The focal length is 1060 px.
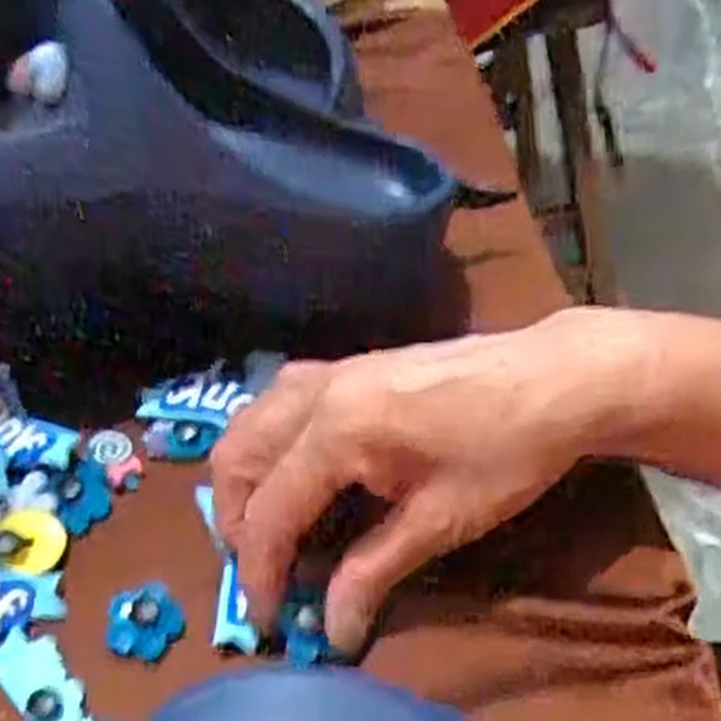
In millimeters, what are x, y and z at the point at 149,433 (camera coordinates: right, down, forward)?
(-79, 28, 396)

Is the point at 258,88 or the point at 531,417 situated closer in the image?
the point at 531,417

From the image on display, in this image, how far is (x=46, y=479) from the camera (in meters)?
0.38

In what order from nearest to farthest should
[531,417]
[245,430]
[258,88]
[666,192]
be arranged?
[531,417] → [245,430] → [258,88] → [666,192]

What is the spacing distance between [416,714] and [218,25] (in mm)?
268

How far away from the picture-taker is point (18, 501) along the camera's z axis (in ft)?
1.24

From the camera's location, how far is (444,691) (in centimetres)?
32.0

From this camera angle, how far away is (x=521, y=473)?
12.27 inches

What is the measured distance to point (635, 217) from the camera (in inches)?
64.88

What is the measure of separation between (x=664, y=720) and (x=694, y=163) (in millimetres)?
1414

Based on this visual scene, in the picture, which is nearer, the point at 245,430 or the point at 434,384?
the point at 434,384

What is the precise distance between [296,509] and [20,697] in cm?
10.8

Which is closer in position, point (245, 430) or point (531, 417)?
point (531, 417)

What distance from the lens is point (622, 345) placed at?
1.081ft

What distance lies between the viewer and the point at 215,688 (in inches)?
10.56

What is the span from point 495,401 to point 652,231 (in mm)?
1450

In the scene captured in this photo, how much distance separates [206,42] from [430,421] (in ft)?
0.61

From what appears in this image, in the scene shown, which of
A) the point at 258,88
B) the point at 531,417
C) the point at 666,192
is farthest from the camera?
the point at 666,192

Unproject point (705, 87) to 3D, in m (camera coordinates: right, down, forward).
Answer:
(0.527, -0.415, 1.653)

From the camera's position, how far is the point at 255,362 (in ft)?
1.37

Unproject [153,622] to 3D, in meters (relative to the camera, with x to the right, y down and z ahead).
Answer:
(-0.068, 0.086, 0.343)

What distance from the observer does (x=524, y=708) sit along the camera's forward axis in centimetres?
31.3

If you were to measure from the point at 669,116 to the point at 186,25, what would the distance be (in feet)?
4.22
